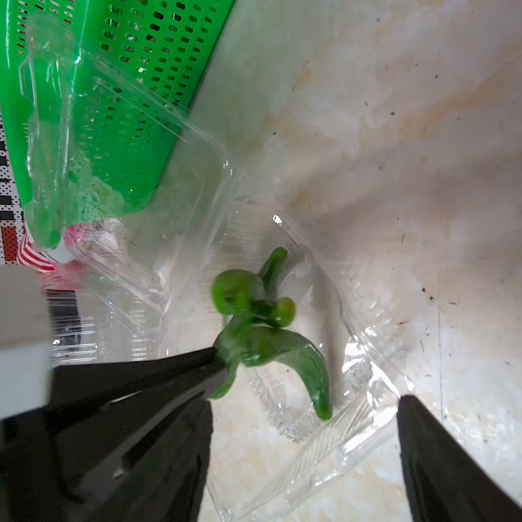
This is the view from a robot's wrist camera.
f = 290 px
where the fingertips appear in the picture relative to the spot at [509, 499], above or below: above
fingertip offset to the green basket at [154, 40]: left by 4.1in, up by 4.8in, forward by 7.1in
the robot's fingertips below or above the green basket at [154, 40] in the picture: below
